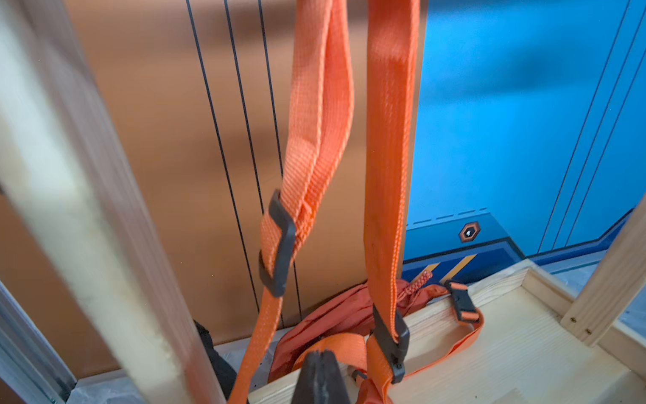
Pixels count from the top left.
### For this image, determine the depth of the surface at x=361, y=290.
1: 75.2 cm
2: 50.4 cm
2

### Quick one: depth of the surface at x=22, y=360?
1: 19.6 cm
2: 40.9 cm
2

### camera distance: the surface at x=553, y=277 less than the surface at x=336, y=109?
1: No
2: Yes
1

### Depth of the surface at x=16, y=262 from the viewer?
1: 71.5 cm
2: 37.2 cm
2

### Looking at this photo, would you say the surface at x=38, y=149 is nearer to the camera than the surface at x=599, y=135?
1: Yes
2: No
1

